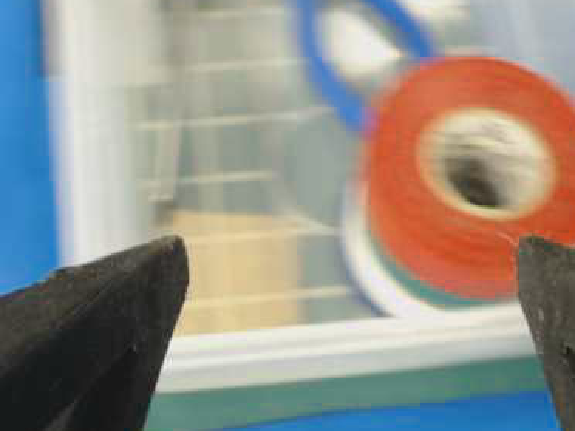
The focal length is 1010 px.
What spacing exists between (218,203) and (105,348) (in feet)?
0.83

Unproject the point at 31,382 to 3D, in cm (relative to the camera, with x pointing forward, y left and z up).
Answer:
(10.0, 2.5, -1.6)

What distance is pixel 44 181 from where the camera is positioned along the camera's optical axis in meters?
0.38

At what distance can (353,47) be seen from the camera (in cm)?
39.9

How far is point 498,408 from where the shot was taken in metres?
0.34

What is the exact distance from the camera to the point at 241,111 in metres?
0.39

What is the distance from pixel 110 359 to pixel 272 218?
0.25 meters

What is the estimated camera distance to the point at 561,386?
0.13 metres

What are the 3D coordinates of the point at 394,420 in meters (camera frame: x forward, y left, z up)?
(0.343, -0.037, -0.071)

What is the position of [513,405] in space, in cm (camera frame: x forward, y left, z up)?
(34.4, -7.8, -6.6)

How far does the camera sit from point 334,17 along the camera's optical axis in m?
0.41

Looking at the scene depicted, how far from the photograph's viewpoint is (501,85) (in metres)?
0.31

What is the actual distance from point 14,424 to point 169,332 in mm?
51

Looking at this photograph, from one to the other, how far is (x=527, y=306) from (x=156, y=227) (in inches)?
9.19

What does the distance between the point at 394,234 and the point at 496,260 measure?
0.100 feet

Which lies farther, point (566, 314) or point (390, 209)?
point (390, 209)

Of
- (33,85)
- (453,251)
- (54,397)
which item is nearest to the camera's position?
(54,397)

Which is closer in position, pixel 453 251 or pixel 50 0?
pixel 453 251

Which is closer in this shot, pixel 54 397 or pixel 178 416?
pixel 54 397

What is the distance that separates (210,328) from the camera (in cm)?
35.4

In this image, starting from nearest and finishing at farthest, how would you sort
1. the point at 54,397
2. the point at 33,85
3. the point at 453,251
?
the point at 54,397 → the point at 453,251 → the point at 33,85

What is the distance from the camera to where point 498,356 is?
0.35 meters
